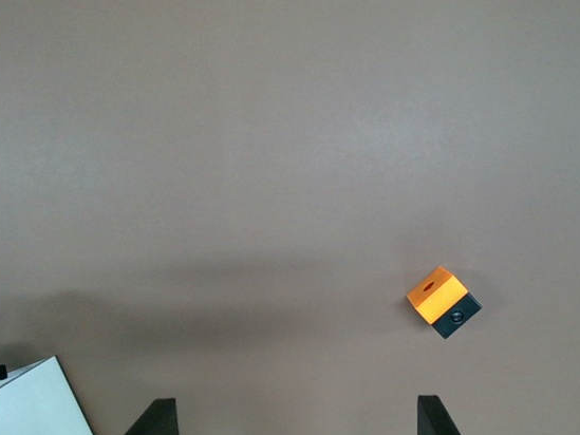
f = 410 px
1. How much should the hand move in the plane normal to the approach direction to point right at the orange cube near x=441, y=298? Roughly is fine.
Right: 18 centimeters / down: 5 centimeters.
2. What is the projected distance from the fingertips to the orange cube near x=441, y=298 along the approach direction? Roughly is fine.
41 centimeters.
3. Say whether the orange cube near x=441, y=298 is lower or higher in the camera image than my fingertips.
Higher.
